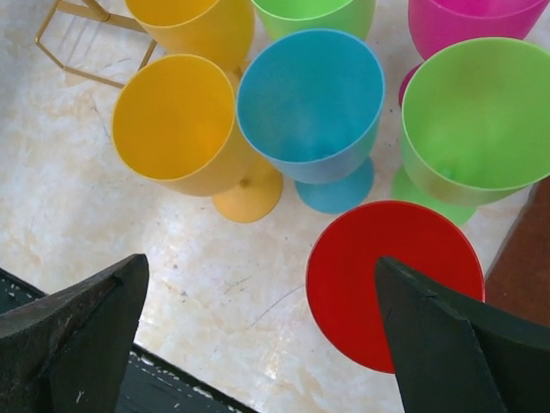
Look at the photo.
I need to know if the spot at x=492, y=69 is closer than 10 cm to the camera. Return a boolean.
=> False
